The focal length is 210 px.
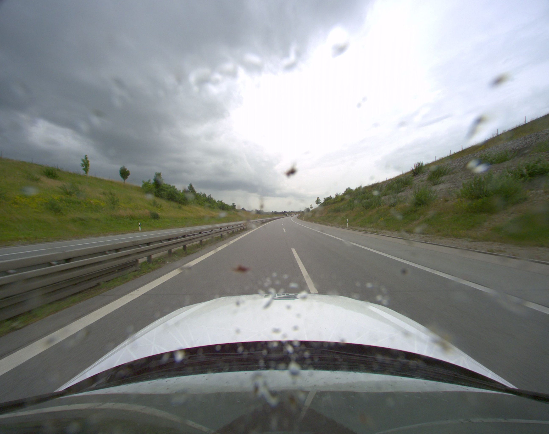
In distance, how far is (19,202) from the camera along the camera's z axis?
65.3 feet

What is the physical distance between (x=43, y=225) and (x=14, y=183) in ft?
41.9

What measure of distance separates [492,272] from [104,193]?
1946 inches

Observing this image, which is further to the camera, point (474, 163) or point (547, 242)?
point (474, 163)

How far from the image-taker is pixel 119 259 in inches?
207

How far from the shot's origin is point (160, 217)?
38154 mm

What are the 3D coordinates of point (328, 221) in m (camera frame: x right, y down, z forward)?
(10.20, 1.19, 41.55)

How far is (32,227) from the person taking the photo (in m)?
17.3

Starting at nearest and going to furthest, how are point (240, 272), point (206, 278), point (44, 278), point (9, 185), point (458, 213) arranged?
point (44, 278) → point (206, 278) → point (240, 272) → point (458, 213) → point (9, 185)

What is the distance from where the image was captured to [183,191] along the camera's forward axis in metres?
75.0

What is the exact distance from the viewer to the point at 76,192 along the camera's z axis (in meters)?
29.5

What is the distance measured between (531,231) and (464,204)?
20.1ft

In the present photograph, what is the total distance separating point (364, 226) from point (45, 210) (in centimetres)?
3352

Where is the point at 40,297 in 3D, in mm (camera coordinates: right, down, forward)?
(-4203, 1430, 3635)

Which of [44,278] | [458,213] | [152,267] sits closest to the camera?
[44,278]

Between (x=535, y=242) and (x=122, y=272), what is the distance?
1461 centimetres

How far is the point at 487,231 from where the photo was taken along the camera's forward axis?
406 inches

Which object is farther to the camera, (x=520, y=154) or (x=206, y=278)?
(x=520, y=154)

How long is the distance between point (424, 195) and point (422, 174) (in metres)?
24.7

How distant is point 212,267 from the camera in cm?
625

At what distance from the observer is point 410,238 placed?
1339cm

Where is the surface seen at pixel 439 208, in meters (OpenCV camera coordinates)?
(12.82, -0.59, 16.37)

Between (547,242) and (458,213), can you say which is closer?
(547,242)
